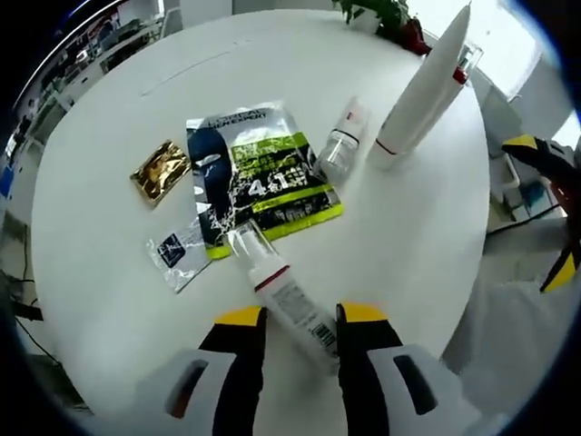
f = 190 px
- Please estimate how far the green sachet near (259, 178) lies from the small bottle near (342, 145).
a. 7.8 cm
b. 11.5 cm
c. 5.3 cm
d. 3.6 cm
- a
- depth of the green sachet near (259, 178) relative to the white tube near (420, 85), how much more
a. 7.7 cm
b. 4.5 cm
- a
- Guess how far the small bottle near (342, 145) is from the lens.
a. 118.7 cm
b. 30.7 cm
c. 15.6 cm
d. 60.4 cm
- c
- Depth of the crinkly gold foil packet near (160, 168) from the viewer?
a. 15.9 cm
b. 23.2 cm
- a
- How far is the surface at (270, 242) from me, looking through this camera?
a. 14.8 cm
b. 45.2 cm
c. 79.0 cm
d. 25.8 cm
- a
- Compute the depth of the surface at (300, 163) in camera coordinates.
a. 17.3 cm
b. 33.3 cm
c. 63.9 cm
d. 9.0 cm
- a
